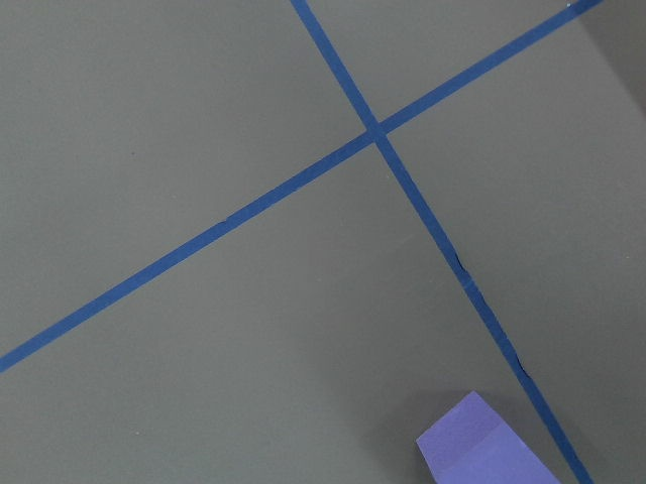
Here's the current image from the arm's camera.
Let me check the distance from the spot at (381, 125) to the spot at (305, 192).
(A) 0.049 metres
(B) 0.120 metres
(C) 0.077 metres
(C) 0.077 metres
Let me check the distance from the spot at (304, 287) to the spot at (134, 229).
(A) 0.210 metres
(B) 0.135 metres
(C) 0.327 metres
(B) 0.135 metres
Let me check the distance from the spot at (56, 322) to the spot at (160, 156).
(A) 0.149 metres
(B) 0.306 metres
(A) 0.149 metres
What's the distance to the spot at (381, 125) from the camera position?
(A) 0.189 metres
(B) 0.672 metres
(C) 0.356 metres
(C) 0.356 metres
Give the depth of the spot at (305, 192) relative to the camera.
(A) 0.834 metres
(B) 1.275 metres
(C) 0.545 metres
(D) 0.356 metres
(D) 0.356 metres
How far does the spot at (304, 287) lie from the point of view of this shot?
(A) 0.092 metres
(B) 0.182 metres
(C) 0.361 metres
(C) 0.361 metres
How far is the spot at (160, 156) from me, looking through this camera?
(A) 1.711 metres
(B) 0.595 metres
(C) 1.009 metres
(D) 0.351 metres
(D) 0.351 metres
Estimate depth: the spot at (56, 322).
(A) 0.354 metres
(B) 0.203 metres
(A) 0.354 metres
